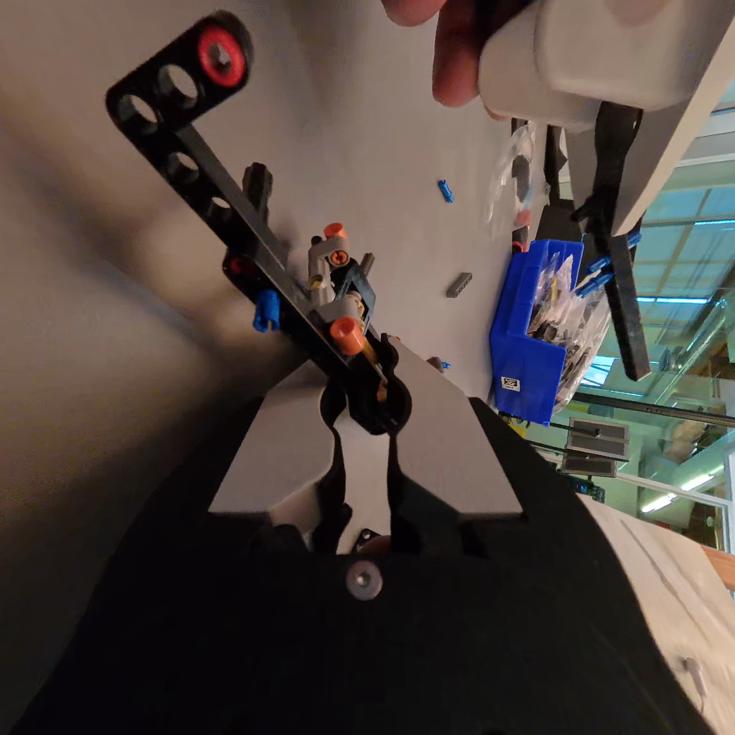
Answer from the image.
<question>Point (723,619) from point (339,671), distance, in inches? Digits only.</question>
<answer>18</answer>
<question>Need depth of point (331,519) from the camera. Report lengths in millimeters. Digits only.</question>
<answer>162</answer>
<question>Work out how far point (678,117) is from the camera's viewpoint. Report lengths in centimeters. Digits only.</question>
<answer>9</answer>
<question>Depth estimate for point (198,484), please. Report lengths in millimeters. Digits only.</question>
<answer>68</answer>
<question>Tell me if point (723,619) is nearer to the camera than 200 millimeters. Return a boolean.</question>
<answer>False</answer>
